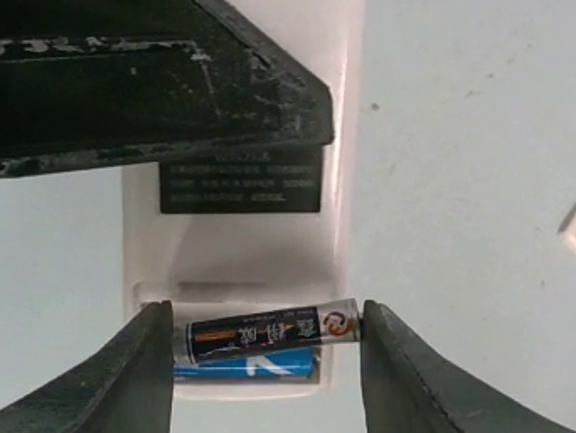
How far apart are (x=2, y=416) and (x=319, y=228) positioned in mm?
86

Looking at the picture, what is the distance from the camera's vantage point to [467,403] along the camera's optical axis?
8.9cm

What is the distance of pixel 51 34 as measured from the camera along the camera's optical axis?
129mm

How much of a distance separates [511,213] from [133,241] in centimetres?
28.9

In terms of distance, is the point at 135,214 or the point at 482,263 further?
the point at 482,263

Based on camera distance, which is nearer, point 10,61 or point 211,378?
point 10,61

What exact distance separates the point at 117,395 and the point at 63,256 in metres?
0.279

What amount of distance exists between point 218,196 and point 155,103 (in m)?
0.026

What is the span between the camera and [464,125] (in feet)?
1.254

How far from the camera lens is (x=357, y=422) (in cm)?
37.6

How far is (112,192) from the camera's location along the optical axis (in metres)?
0.356

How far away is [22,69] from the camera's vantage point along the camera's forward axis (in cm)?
12.9

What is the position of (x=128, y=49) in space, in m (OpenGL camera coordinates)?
(-0.032, 0.033, -0.132)

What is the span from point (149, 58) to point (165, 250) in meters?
0.043

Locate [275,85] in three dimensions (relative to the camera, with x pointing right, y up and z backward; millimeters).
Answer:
(-3, 27, -138)

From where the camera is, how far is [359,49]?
0.148 m

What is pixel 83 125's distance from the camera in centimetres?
13.4

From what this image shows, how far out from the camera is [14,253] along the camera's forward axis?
1.146ft

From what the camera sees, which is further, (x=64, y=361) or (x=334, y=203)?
(x=64, y=361)

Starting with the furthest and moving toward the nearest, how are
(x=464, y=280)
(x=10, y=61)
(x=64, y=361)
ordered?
(x=464, y=280), (x=64, y=361), (x=10, y=61)

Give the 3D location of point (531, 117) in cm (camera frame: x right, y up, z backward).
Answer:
(14.1, 5.8, -38.8)

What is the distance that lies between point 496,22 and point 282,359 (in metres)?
0.300

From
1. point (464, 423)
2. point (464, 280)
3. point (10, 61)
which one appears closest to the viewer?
point (464, 423)
